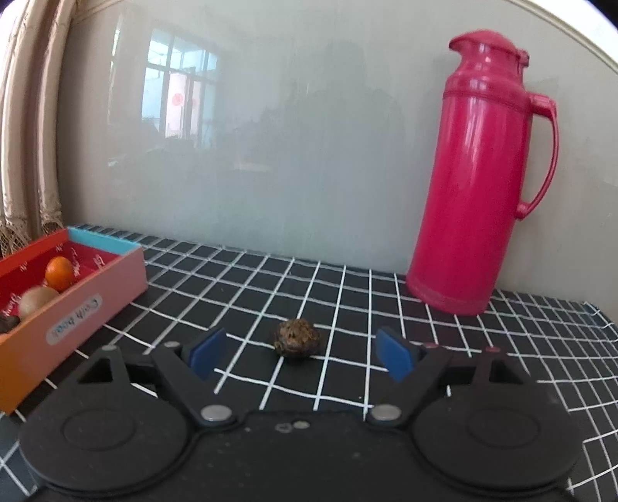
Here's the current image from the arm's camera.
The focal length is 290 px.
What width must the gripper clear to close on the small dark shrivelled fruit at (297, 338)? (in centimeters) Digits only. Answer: 4.1
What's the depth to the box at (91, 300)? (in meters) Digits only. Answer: 0.224
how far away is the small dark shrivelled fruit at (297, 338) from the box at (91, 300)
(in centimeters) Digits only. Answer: 20.6
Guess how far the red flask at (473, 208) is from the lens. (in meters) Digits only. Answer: 0.303
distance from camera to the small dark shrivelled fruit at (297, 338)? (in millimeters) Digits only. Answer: 249
